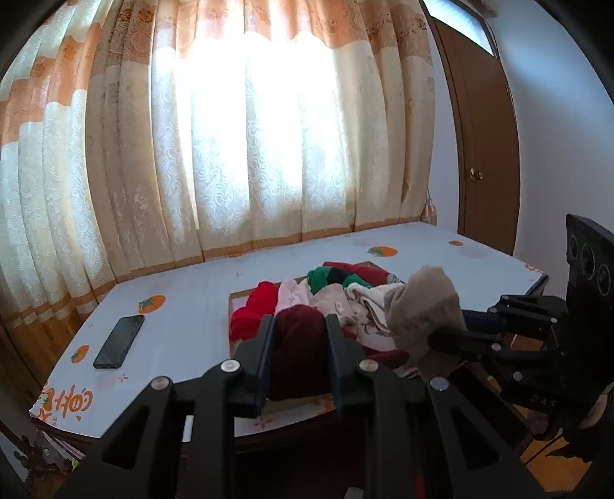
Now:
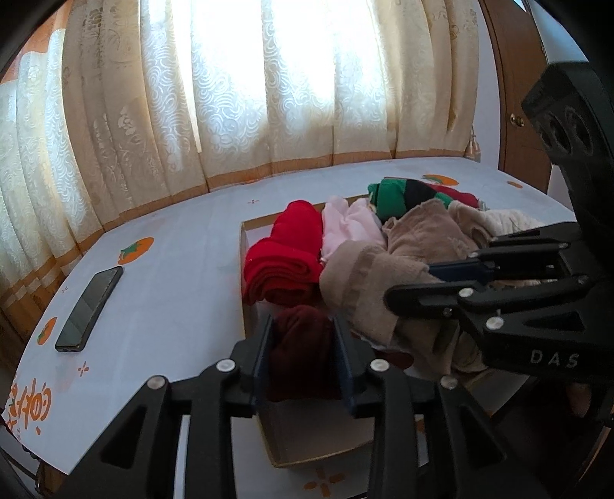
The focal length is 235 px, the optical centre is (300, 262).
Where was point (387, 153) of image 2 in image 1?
[346, 228]
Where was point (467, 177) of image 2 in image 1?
[410, 244]
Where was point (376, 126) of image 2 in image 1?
[336, 207]
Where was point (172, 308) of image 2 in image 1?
[186, 344]
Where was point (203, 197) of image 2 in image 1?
[200, 266]
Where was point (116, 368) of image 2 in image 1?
[150, 377]
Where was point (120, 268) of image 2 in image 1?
[142, 316]
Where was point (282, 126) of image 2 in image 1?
[261, 212]
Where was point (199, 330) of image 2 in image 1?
[204, 356]
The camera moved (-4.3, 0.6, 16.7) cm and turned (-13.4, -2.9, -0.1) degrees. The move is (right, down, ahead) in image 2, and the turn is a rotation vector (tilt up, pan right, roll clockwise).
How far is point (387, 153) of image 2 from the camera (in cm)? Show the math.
Same point in image 1: (346, 228)
Lens distortion: too large to triangulate
Estimated depth ≈ 58.1 cm
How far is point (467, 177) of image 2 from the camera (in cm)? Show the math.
Same point in image 1: (410, 244)
Lens distortion: too large to triangulate
Estimated depth ≈ 43.6 cm
